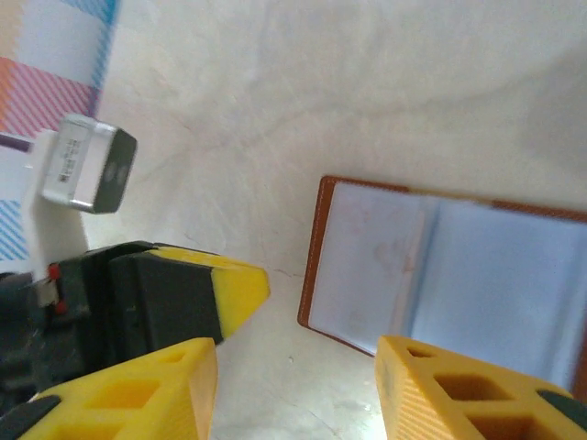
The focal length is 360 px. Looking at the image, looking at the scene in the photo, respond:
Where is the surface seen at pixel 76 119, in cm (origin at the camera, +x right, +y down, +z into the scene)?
(-10.0, -4.8, 16.7)

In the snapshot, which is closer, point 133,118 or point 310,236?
point 310,236

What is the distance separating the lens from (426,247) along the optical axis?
7.69 inches

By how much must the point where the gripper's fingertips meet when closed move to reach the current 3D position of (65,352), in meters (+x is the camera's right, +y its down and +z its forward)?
(-0.090, 0.017, 0.049)

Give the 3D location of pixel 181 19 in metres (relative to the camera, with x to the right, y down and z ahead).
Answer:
(-0.107, -0.200, 0.355)

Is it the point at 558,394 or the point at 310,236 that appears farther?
the point at 310,236

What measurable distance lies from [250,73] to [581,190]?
9.32 inches

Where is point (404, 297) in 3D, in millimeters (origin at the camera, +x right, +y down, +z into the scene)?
(65, 43, 201)

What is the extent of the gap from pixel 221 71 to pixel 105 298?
0.228m

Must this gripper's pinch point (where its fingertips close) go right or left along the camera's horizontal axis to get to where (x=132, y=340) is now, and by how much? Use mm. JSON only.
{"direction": "left", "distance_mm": 74}

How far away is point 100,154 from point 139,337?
8.8 cm

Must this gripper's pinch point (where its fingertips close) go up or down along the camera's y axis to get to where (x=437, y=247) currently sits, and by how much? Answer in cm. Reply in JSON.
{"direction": "up", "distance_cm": 2.1}

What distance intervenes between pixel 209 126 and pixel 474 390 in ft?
0.977

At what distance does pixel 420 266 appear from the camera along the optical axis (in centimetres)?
19.7

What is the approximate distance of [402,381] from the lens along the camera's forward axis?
7.4 centimetres

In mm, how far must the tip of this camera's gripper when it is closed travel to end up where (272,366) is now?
191

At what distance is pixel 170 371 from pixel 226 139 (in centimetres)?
25.8

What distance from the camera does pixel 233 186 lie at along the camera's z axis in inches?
11.86

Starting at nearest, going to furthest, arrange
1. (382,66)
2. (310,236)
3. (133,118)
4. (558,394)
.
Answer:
(558,394) < (382,66) < (310,236) < (133,118)

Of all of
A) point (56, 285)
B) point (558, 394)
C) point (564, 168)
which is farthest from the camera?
point (564, 168)

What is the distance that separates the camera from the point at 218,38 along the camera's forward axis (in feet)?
1.051

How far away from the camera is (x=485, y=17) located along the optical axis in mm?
192

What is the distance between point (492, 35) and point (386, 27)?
6.4 cm

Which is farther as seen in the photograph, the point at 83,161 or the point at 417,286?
the point at 417,286

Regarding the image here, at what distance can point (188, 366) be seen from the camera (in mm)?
74

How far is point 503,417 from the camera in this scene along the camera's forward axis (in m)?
0.058

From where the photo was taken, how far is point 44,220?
0.163m
